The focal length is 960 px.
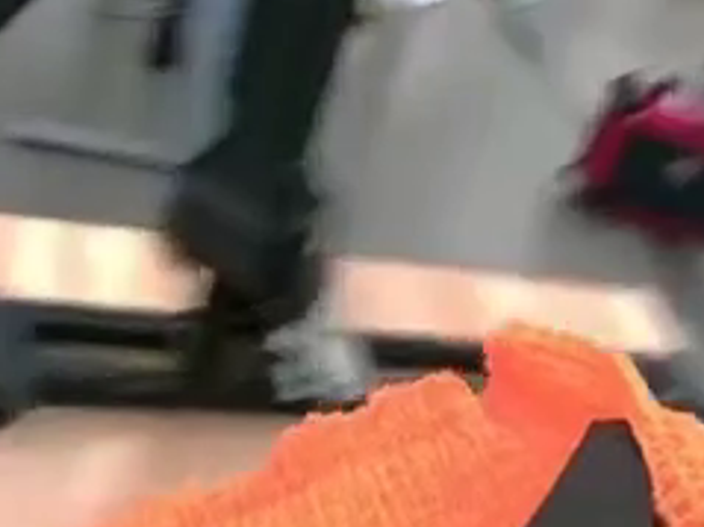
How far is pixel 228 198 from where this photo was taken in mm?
538

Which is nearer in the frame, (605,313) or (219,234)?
(219,234)

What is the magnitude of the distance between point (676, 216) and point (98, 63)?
5.430ft

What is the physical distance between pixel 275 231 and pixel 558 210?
7.453 feet

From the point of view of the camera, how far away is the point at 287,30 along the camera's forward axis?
49.3cm

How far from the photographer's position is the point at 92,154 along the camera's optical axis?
2407 millimetres

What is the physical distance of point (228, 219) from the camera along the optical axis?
53.9 centimetres

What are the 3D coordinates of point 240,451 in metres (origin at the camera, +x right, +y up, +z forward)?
(-0.065, -0.117, 0.607)

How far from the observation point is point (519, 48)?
3.68 meters

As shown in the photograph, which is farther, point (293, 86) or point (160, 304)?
point (160, 304)

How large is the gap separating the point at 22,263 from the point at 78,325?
85 millimetres

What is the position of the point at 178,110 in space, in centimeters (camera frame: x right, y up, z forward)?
(-43.3, 39.9, 266.4)

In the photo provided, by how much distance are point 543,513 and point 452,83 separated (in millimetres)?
3245

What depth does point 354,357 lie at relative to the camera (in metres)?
0.68

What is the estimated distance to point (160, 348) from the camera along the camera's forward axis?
2.118ft

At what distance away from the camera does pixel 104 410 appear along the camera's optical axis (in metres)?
0.61

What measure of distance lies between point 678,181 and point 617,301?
1939 millimetres

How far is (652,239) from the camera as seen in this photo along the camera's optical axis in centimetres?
274.4

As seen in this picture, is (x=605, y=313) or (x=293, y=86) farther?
(x=605, y=313)

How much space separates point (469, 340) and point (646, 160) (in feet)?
6.68

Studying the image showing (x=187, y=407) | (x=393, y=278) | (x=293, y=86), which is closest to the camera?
(x=293, y=86)

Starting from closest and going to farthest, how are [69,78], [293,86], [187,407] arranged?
[293,86] < [187,407] < [69,78]

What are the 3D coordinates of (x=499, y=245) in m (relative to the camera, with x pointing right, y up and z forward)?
(0.392, 0.047, 2.477)
